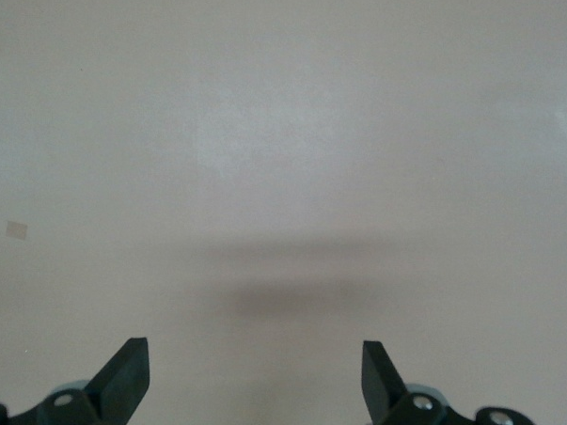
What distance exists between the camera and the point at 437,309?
0.57 meters

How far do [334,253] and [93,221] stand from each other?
37.1 cm

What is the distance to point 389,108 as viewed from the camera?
1.787 feet

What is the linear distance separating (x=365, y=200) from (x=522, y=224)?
25.1 cm

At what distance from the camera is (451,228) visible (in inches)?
22.15

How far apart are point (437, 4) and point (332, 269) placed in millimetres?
423

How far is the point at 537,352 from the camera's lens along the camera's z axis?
58.2 cm

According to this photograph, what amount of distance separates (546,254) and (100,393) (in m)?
0.66

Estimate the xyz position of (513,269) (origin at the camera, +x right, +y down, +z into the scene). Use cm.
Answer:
(36.4, 9.0, 57.0)

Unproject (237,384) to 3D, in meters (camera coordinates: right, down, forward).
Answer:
(-0.074, 0.274, 0.576)

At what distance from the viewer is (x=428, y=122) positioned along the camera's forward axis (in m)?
0.55

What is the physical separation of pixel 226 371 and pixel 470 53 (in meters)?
0.62

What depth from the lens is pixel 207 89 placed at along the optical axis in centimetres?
53.6

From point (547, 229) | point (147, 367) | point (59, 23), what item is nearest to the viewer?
point (147, 367)

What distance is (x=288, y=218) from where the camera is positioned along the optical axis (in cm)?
55.5

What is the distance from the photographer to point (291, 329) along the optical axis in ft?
1.87

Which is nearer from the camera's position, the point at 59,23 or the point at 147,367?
the point at 147,367

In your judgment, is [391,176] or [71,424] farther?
[391,176]

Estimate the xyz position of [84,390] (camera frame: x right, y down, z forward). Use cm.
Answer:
(-6.2, 5.6, 11.2)

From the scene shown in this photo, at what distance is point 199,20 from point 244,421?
0.62 meters

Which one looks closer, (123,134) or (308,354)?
(123,134)

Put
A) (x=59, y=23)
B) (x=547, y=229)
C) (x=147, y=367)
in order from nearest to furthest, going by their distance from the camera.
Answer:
(x=147, y=367)
(x=59, y=23)
(x=547, y=229)

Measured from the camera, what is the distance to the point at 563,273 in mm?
573
